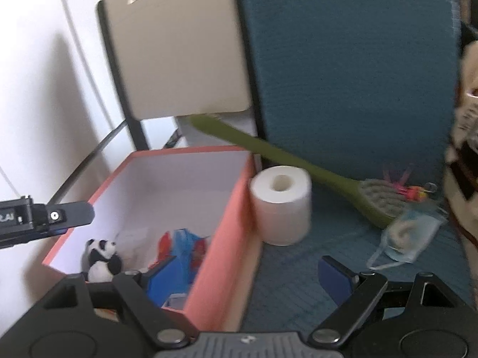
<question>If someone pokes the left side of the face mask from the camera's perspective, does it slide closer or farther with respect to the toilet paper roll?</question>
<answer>Farther</answer>
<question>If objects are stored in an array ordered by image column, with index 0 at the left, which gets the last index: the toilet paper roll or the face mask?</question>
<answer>The face mask</answer>
